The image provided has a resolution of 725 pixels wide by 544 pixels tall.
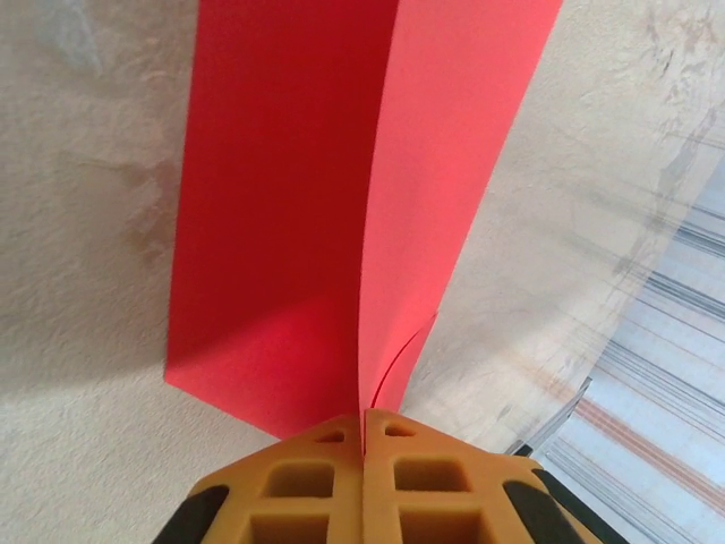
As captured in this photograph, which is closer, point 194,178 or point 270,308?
point 194,178

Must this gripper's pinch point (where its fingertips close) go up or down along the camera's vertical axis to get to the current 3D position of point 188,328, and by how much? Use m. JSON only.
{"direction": "up", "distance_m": 0.022}

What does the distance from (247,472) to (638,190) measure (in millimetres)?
318

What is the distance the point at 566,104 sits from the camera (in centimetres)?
16.0

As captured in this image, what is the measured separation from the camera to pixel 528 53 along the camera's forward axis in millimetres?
126

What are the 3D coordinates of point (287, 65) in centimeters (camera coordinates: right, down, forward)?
(-1.2, -3.4, 7.3)

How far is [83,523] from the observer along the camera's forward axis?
9.8 centimetres

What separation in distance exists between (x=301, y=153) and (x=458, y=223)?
0.078m

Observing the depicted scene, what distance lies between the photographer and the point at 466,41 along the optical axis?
10.4 centimetres

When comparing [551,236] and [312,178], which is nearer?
[312,178]

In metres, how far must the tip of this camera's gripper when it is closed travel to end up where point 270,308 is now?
0.033

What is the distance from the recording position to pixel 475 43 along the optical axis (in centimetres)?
10.7

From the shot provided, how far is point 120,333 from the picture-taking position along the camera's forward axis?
0.267 ft

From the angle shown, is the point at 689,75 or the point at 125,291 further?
the point at 689,75

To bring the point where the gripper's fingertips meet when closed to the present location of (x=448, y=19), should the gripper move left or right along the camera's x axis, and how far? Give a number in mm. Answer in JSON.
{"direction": "right", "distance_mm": 19}

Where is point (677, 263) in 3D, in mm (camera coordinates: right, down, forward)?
(408, -7, 556)

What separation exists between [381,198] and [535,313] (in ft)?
0.638

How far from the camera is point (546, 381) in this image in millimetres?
413

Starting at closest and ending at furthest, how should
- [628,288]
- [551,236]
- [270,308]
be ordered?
[270,308]
[551,236]
[628,288]

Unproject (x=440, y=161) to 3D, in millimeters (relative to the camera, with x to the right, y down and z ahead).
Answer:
(23, -30, 121)

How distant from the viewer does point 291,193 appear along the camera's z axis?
8.6 centimetres

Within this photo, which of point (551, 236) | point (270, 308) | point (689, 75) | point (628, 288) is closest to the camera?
point (270, 308)

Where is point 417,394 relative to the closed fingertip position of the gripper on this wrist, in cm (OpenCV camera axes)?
(2.6, 2.3, 10.6)

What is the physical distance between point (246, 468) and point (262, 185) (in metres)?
0.049

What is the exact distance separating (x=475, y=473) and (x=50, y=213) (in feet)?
0.242

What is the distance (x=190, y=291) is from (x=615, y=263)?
1.215 feet

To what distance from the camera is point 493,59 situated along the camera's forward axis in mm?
116
